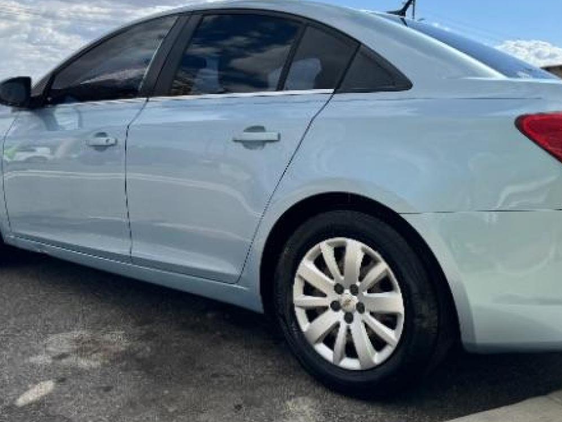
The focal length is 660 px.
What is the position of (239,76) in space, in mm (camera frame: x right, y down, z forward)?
(-186, -614, 3002)

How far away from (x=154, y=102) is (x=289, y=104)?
85cm

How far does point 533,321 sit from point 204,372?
138 cm

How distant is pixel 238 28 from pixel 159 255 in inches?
44.9

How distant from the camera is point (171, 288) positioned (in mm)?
3734

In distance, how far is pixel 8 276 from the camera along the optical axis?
14.0 ft

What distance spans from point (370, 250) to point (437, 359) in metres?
0.47

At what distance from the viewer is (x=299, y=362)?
2.74m

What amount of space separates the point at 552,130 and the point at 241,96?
4.49 ft

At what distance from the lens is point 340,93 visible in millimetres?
2602

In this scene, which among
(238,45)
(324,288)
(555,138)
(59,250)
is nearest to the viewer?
(555,138)

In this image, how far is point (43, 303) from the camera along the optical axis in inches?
147

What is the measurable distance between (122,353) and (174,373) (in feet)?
1.13

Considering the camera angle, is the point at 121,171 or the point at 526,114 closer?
the point at 526,114

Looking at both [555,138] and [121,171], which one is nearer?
[555,138]

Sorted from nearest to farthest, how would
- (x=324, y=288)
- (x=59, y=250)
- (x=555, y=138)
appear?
(x=555, y=138), (x=324, y=288), (x=59, y=250)

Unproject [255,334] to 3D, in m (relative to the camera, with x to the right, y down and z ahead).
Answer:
(-0.12, 0.61, 3.31)

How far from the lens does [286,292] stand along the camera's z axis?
8.93 ft

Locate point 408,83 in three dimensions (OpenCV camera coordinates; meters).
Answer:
(0.48, -0.48, 2.44)

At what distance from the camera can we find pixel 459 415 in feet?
8.21

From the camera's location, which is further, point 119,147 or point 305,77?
point 119,147

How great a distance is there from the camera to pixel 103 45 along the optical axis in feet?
12.1

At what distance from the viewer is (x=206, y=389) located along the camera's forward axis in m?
2.69
